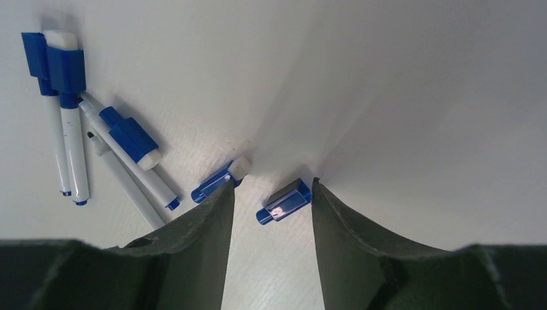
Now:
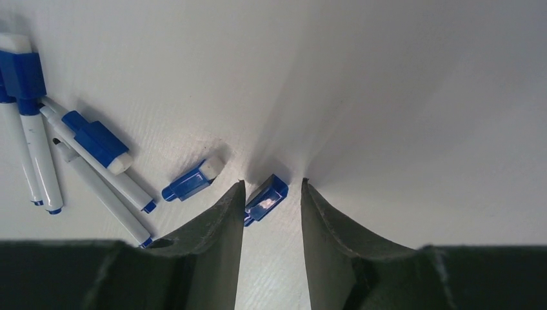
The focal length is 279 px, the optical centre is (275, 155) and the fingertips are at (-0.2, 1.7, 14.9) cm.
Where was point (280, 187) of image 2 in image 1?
[304, 191]
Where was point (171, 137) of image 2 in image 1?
[201, 137]
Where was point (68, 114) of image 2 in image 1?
[105, 109]
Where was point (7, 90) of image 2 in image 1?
[51, 84]
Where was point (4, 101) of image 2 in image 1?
[47, 94]
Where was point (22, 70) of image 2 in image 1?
[67, 66]
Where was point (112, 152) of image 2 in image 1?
[143, 148]
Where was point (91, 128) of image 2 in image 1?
[125, 124]
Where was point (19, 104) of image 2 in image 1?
[61, 97]
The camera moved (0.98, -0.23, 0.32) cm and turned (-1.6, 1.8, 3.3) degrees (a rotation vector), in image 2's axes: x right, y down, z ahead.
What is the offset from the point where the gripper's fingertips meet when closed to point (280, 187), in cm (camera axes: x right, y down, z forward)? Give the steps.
Match in image 1: (304, 191)
Lens distortion: small
With the camera's turn undone = (304, 191) rotated by (1.6, -1.8, -3.3) degrees = (297, 182)
Parallax in x = 297 − 280 = 17 px
Pixels from centre = 297 − 275 = 22 px
Depth = (focal length × move right − pixels from centre × move ahead) / parallax = (279 × 0.98 − 22 × 0.32) / 17 = (273.42 − 7.04) / 17 = 266.38 / 17 = 15.7 cm
Right of the camera = (x − centre x) × depth / focal length = (280 − 275) × 15.7 / 279 = 0.3 cm
Down from the camera = (y − centre y) × depth / focal length = (187 − 155) × 15.7 / 279 = 1.8 cm
Offset = (right, down, depth) − fingertips = (0.3, 1.8, 15.7) − (-0.2, 1.7, 14.9) = (0.5, 0.1, 0.8) cm
Is that point where the fingertips would close? yes
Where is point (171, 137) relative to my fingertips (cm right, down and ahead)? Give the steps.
Match in image 1: (201, 137)
Lens distortion: small
With the camera's turn undone = (201, 137) rotated by (1.6, -1.8, -3.3) degrees = (190, 134)
Parallax in x = 190 − 171 = 19 px
Pixels from centre = 190 − 275 = -85 px
Depth = (focal length × move right − pixels from centre × move ahead) / parallax = (279 × 0.98 − (-85) × 0.32) / 19 = (273.42 − (-27.2)) / 19 = 300.62 / 19 = 15.8 cm
Right of the camera = (x − centre x) × depth / focal length = (171 − 275) × 15.8 / 279 = -5.9 cm
Down from the camera = (y − centre y) × depth / focal length = (137 − 155) × 15.8 / 279 = -1.0 cm
Offset = (right, down, depth) − fingertips = (-5.9, -1.0, 15.8) − (-0.2, 1.7, 14.9) = (-5.7, -2.7, 0.9) cm
Is that point where the fingertips would close? no
